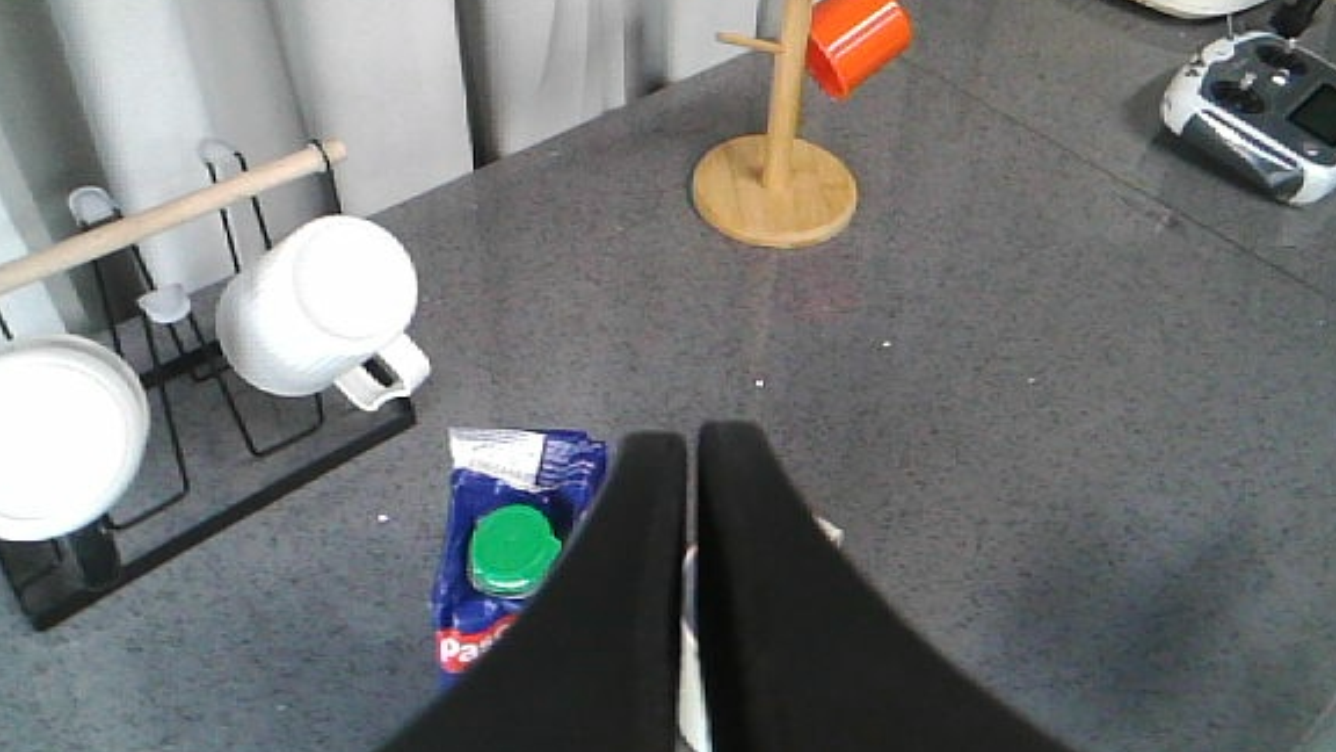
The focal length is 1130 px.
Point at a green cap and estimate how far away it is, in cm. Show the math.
Location: (516, 546)
Endpoints: (514, 504), (514, 595)
Apparent size = 595 − 504 = 91 px
Physical size ≈ 3.4 cm
Depth = focal length × physical size ÷ apparent size = 1130 × 3.4 ÷ 91 = 42.2 cm
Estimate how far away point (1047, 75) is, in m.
1.041
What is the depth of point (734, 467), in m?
0.101
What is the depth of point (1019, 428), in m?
0.728
